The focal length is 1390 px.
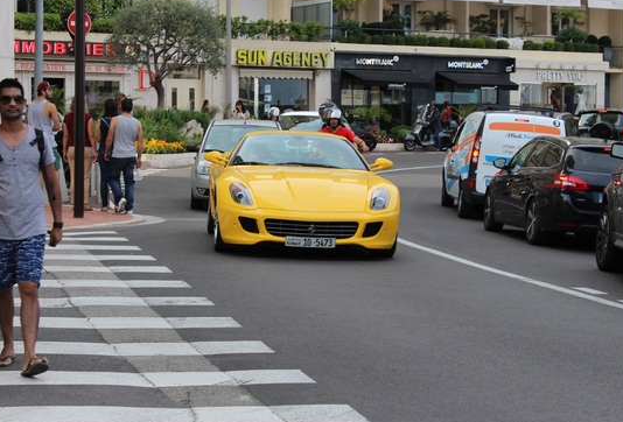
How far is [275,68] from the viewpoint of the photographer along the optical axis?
191ft

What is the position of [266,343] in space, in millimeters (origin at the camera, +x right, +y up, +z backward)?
(-323, -952, -9988)

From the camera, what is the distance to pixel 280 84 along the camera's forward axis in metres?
59.2

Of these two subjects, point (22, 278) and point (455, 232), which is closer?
point (22, 278)

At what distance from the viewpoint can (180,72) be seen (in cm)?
5618

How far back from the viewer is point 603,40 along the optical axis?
226 ft

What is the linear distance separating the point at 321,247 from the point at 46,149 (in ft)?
22.2

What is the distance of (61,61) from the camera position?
5281 centimetres

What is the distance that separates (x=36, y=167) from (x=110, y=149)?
508 inches

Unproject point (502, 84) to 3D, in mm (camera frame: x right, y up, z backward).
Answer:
(8656, 5744, -62892)

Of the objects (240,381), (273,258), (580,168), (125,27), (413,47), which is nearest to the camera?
(240,381)

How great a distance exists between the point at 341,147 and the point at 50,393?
32.3 ft

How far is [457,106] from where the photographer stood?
203 feet

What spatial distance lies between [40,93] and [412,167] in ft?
69.9

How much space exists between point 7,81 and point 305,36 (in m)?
50.2

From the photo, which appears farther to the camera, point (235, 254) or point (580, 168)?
point (580, 168)

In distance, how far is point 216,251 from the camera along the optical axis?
53.1ft

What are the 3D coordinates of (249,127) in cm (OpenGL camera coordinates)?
(-113, 152, -2519)

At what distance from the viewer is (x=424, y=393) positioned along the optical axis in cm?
824

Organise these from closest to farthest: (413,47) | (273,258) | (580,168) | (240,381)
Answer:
(240,381), (273,258), (580,168), (413,47)

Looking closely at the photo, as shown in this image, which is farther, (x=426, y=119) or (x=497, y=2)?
(x=497, y=2)

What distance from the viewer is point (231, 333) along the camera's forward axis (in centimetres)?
1039

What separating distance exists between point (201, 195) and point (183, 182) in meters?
8.50
